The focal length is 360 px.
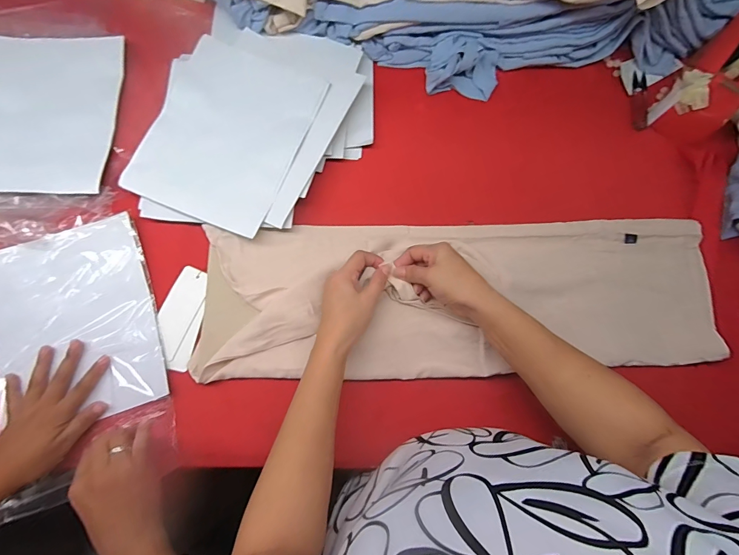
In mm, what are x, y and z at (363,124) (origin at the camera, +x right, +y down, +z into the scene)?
(-8, -221, 518)

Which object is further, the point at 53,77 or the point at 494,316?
the point at 53,77

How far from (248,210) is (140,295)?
0.591 ft

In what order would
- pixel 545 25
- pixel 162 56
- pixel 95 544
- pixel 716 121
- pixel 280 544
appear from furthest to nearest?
1. pixel 162 56
2. pixel 545 25
3. pixel 716 121
4. pixel 95 544
5. pixel 280 544

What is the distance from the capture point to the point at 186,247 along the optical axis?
0.492 metres

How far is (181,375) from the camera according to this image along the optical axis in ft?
1.521

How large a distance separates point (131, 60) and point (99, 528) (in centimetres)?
61.5

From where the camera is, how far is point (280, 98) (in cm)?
52.0

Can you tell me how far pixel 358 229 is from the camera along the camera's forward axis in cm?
49.1

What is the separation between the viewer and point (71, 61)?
0.544 m

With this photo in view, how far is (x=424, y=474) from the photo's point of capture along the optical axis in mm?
294

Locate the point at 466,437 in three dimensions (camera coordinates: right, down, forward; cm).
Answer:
(10.0, 16.4, 36.1)

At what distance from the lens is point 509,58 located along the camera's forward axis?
53.4cm

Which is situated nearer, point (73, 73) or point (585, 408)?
point (585, 408)

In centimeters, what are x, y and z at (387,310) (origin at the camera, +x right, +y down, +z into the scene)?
(2.4, 4.2, 44.9)

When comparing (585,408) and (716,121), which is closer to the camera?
(585,408)

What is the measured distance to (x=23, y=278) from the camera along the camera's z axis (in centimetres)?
48.3

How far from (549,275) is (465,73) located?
0.330 meters

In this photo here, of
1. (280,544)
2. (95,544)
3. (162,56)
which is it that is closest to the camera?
(280,544)

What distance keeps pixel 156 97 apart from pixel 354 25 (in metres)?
0.316

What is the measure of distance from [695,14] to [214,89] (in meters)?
0.678

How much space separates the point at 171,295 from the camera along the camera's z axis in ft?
1.585

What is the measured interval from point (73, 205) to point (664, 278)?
0.804m
